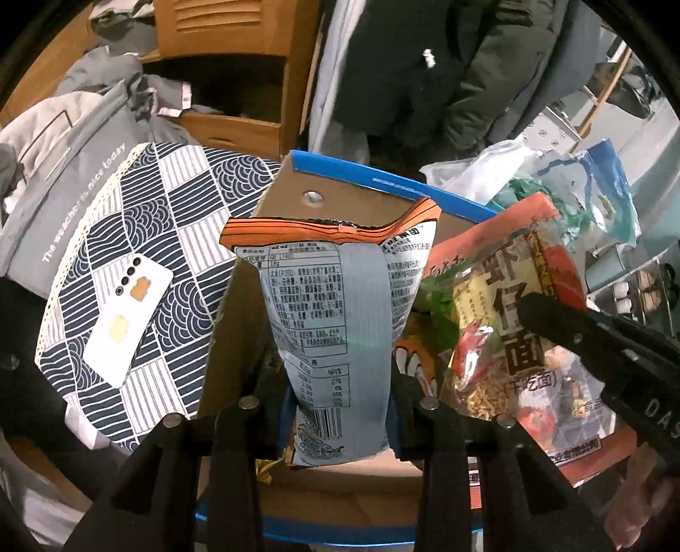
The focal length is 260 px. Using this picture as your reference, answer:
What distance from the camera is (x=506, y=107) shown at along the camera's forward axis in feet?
1.009

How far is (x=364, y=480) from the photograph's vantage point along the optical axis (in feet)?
0.687

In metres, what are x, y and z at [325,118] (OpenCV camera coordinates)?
(-0.029, -0.367, 0.486)

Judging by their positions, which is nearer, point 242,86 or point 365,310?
point 365,310

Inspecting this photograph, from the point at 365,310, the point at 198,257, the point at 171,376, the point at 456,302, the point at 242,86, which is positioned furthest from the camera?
the point at 242,86

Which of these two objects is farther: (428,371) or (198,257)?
(198,257)

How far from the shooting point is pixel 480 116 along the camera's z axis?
13.05 inches

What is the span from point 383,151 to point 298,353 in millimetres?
721

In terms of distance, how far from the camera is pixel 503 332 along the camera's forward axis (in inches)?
4.45

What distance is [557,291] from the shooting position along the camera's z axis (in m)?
0.094

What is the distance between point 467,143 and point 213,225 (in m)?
0.448

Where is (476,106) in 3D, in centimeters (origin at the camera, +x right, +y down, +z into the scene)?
(23.4, -30.5, 31.8)

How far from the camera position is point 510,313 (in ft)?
0.362

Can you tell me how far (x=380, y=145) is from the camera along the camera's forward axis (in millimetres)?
652

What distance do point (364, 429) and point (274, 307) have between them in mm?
59

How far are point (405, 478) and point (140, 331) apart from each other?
1.081 ft

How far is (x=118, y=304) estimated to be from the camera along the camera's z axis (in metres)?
0.226

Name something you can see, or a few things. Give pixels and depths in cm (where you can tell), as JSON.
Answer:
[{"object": "silver-and-orange snack bag", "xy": [336, 306], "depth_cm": 7.3}, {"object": "grey tote", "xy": [64, 204]}, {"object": "noodle packet", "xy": [510, 323], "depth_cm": 11.0}, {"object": "white phone", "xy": [128, 323], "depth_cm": 22.4}]
